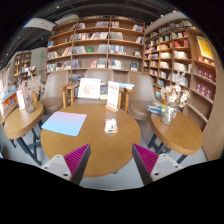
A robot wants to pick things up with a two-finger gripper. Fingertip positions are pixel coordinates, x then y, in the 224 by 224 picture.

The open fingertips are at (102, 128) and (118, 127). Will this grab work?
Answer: Yes

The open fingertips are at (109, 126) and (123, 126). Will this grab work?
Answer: No

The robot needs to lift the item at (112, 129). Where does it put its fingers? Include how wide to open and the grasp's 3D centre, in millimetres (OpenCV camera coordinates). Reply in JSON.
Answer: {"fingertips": [[102, 127], [118, 127]], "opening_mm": 86, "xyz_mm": [-8, 85, 468]}

